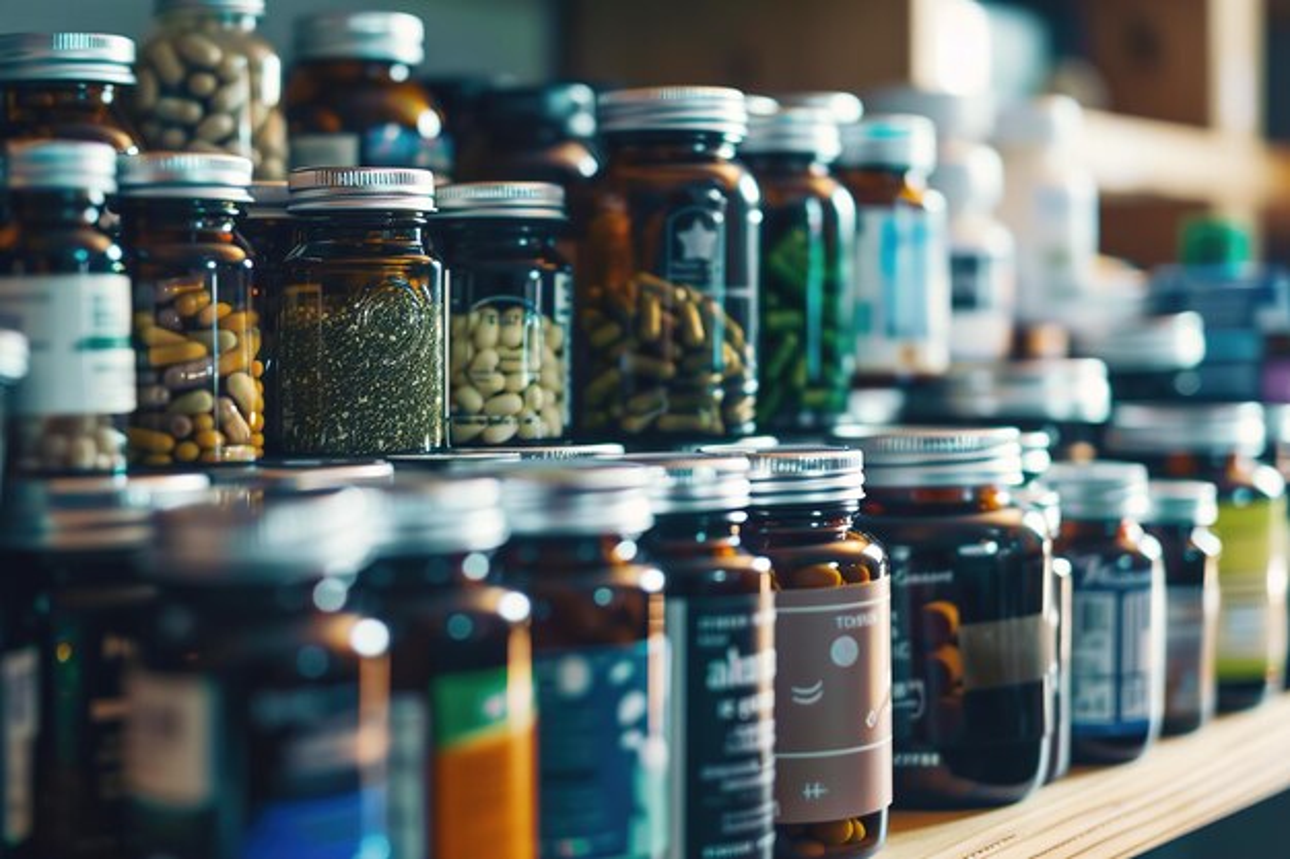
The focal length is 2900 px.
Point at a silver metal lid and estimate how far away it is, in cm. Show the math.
Location: (266, 538)
Endpoints: (151, 553), (378, 524)
Size in the image = sqrt((378 - 151)**2 + (553 - 524)**2) = 229 px
Real size ~ 5.1 cm
Depth = focal length * real size / size in the image = 2900 * 5.1 / 229 = 64.6 cm
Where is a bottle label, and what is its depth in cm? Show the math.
Location: (833, 703)
Endpoints: (829, 818), (837, 588)
Size in the image = sqrt((837 - 829)**2 + (818 - 588)**2) = 230 px
Real size ~ 6.2 cm
Depth = focal length * real size / size in the image = 2900 * 6.2 / 230 = 78.2 cm
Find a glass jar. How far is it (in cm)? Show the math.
Location: (963, 614)
Endpoints: (942, 433), (983, 804)
Size in the image = sqrt((983 - 942)**2 + (804 - 433)**2) = 373 px
Real size ~ 11.1 cm
Depth = focal length * real size / size in the image = 2900 * 11.1 / 373 = 86.3 cm
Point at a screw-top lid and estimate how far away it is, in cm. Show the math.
Location: (940, 456)
Endpoints: (850, 441), (1021, 458)
Size in the image = sqrt((1021 - 850)**2 + (458 - 441)**2) = 172 px
Real size ~ 5.1 cm
Depth = focal length * real size / size in the image = 2900 * 5.1 / 172 = 86.0 cm
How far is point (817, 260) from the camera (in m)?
0.91
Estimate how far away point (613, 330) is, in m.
0.86
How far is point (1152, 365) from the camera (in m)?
1.14
